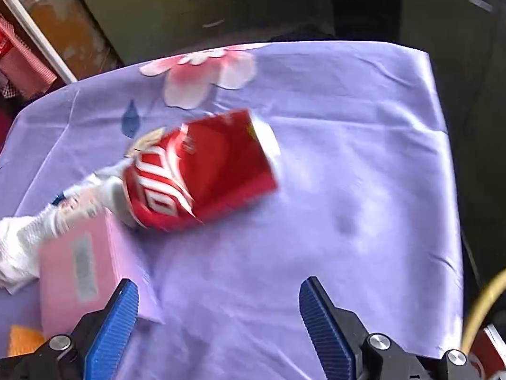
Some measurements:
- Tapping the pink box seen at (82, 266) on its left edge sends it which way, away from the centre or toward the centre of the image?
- Toward the centre
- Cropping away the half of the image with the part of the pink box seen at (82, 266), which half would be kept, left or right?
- Right
